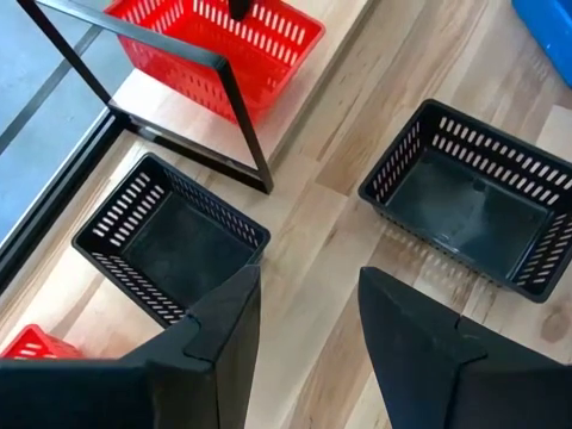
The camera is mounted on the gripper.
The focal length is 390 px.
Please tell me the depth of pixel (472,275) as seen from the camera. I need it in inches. about 13.4 inches
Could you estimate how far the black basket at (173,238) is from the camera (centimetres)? about 39.6 centimetres
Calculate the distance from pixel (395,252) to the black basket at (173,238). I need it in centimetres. about 22.0 centimetres
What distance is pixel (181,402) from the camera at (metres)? about 0.043 metres
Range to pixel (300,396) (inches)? about 12.9 inches
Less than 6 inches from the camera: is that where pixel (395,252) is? no
